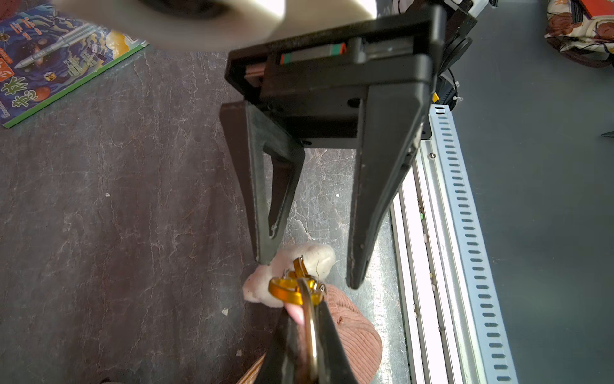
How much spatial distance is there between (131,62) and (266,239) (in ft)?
1.59

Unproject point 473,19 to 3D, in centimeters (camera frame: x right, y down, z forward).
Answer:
(20.0, -19.0, 25.5)

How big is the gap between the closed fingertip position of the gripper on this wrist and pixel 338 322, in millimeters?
110

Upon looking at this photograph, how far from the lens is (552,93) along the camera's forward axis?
1.361 feet

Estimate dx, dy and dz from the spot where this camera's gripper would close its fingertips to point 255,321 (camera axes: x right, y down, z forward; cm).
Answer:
(-6.4, 10.7, 18.2)

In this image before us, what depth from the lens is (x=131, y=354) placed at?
0.26 metres

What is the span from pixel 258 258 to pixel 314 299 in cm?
4.0

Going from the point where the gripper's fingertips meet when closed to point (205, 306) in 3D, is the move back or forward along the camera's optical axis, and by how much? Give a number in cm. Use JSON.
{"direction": "forward", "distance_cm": 18.5}

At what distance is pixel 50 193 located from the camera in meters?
0.32

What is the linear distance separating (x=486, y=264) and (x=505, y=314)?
0.06 meters

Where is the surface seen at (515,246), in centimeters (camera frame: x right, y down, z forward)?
(31.4, 7.7, 32.1)

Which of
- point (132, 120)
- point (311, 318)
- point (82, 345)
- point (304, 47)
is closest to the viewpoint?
point (311, 318)

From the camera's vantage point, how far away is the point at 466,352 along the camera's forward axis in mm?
275

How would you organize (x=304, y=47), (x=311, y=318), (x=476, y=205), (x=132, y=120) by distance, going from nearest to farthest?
1. (x=311, y=318)
2. (x=304, y=47)
3. (x=476, y=205)
4. (x=132, y=120)

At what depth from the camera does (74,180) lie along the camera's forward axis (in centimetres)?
32.7

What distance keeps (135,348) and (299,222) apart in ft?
0.81

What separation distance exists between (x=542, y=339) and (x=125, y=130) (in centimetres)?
67.4

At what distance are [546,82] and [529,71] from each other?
35 mm

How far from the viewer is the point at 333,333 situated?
74 mm

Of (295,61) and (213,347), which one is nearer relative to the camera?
(295,61)

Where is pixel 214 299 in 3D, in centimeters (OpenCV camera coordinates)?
(-11.9, 13.4, 28.3)

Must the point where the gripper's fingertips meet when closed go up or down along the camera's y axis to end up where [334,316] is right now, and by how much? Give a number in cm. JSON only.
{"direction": "down", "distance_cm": 4.7}

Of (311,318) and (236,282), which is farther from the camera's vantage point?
(236,282)

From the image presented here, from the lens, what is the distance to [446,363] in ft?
0.89

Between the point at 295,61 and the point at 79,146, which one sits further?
the point at 79,146

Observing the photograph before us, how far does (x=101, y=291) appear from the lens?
28.1 centimetres

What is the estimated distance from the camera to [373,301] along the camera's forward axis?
29.1 centimetres
